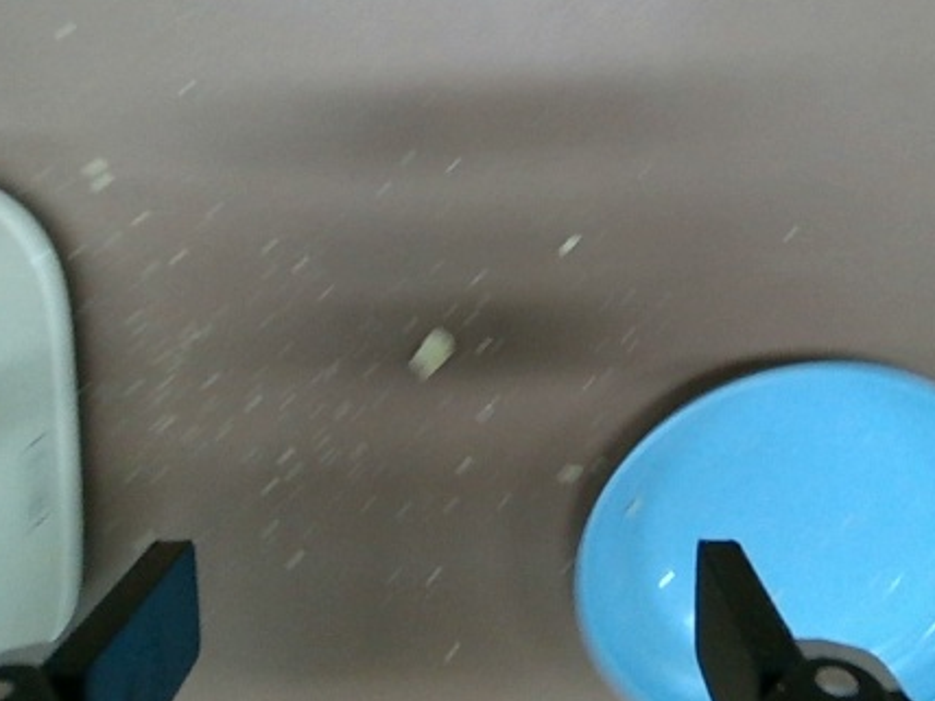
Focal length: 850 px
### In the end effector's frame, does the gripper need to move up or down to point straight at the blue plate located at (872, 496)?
down

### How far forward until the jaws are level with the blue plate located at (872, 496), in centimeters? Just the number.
20.9

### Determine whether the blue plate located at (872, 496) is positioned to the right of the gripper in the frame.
yes

